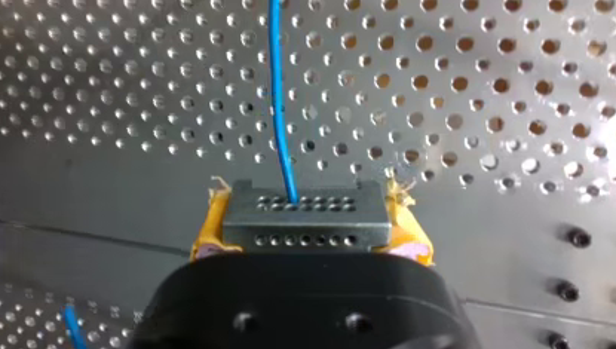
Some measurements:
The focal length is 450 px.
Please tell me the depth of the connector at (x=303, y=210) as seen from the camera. That's 0.115 meters.
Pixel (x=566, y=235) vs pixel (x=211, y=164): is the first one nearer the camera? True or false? true
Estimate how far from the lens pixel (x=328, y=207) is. 0.115 meters.
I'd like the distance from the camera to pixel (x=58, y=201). Looks like 0.325 meters.
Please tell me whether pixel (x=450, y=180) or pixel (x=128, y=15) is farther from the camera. Looks like pixel (x=128, y=15).
